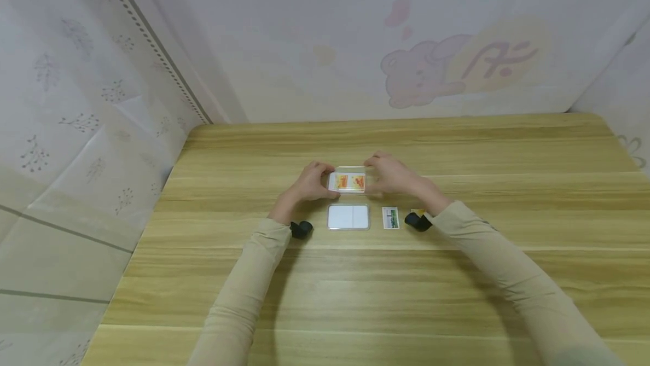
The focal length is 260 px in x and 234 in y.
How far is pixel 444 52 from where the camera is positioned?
17.60 inches

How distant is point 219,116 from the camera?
64.3cm

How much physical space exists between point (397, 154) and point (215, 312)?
46.1 centimetres

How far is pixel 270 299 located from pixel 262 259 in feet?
0.392

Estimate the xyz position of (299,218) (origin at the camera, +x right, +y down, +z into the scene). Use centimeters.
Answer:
(-5.0, 7.7, 50.8)

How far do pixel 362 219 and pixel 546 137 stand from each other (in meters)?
0.456

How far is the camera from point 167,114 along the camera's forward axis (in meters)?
0.563

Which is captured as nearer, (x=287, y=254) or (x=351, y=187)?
(x=287, y=254)

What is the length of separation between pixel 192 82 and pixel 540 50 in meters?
0.684

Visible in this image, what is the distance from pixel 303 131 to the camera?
0.622 m

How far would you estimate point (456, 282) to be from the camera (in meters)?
0.420

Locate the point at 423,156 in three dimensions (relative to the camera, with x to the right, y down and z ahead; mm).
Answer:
(221, -65, 560)

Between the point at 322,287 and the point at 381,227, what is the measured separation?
16.0 cm

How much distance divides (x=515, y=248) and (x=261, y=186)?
1.516 feet

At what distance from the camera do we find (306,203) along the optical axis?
1.728 ft

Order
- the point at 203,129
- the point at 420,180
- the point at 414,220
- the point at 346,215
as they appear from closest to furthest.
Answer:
the point at 420,180
the point at 414,220
the point at 346,215
the point at 203,129

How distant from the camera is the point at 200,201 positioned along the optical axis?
55.4cm

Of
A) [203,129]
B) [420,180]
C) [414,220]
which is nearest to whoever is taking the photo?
[420,180]

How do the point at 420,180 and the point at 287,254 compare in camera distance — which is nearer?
the point at 420,180

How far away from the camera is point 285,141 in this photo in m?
0.614

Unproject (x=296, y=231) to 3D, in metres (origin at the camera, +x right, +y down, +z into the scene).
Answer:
(-0.051, 0.096, 0.465)

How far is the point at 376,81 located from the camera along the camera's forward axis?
0.504 meters

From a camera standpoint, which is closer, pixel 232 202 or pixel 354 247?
pixel 354 247
